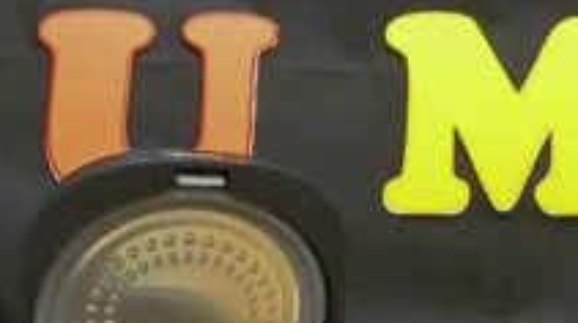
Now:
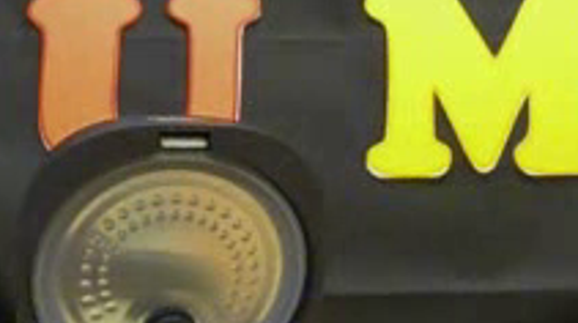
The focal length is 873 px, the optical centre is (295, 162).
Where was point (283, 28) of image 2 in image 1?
[300, 56]
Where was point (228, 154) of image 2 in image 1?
[247, 193]
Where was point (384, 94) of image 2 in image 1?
[403, 127]
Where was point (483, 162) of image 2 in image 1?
[502, 200]
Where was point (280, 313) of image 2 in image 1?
out of view
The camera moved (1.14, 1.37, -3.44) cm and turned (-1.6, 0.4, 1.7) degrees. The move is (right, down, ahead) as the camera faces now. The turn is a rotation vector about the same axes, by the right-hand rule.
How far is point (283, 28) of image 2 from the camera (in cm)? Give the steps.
Same point in image 1: (300, 56)
Lens distortion: too large to triangulate
Estimated depth ≈ 120.8 cm
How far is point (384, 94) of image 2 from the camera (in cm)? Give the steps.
Same point in image 1: (403, 127)
Lens distortion: too large to triangulate
Estimated depth ≈ 121.0 cm
